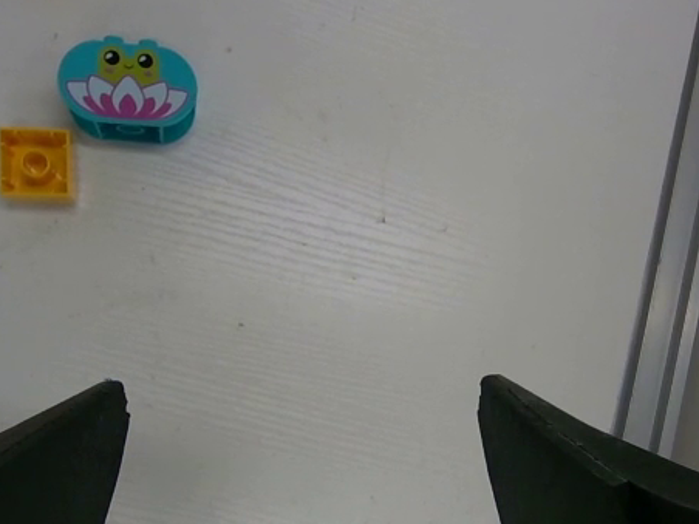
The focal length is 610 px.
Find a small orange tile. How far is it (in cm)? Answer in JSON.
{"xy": [37, 164], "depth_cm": 29.0}
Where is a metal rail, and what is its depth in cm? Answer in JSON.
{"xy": [684, 248], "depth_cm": 41.2}
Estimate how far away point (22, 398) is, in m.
0.301
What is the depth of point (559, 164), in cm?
37.5
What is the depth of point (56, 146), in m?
0.291
